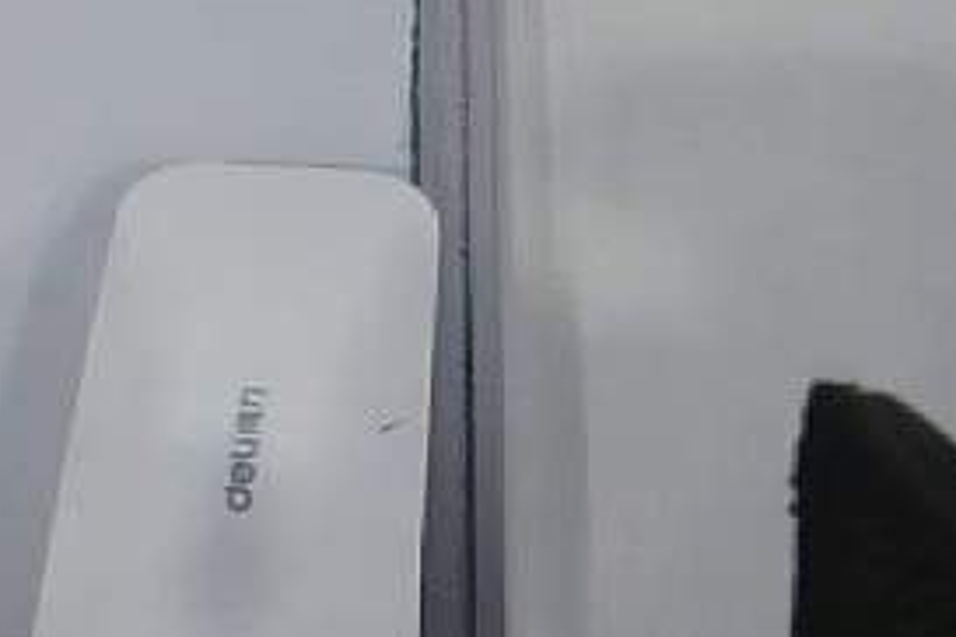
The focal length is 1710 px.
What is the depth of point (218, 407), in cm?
29.1
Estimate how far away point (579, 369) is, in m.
0.34
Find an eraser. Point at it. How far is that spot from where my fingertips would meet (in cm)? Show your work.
Where the fingertips would meet: at (355, 505), depth ~ 12.1 cm
Eraser: at (229, 530), depth ~ 27.8 cm
Forward = object depth - fingertip depth = 27.8 - 12.1 = 15.7 cm
Right of the fingertips ~ -2.2 cm
Down from the fingertips ~ 3.7 cm
Distance = sqrt(forward**2 + right**2 + down**2) = sqrt(15.7**2 + (-2.2)**2 + 3.7**2) = 16.3 cm
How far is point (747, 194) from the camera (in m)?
0.36
